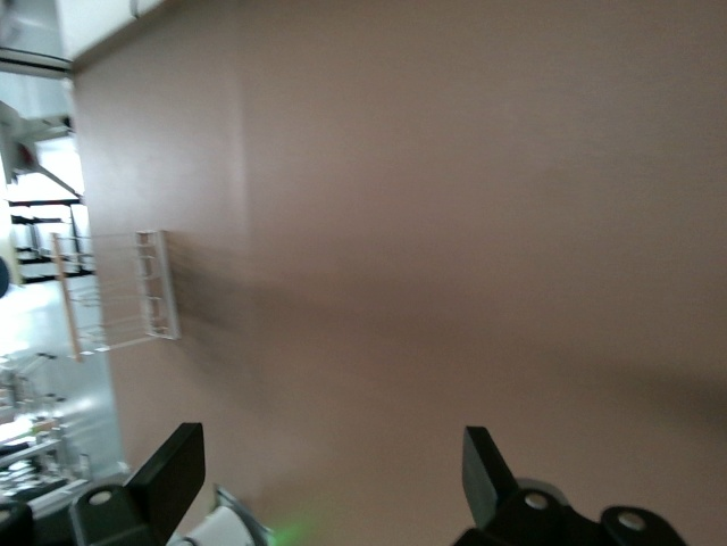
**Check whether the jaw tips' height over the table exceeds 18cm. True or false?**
true

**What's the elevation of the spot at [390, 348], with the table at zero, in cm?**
0.0cm

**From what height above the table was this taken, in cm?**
39.1cm

